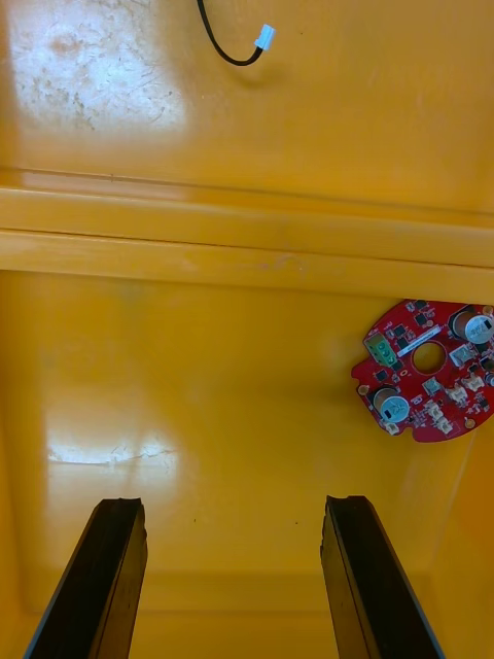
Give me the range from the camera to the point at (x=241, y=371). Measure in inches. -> 9.5
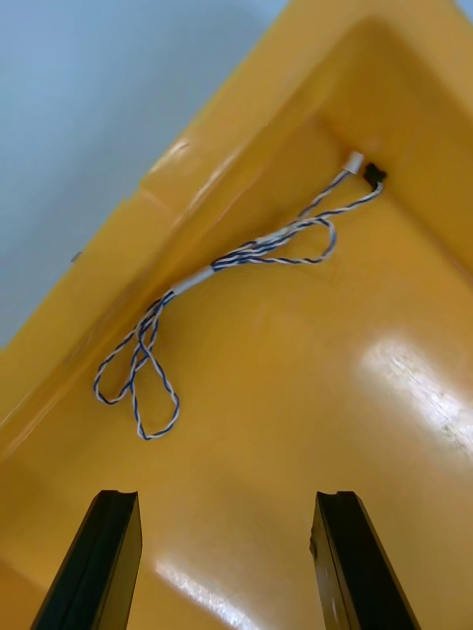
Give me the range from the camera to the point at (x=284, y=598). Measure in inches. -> 8.3
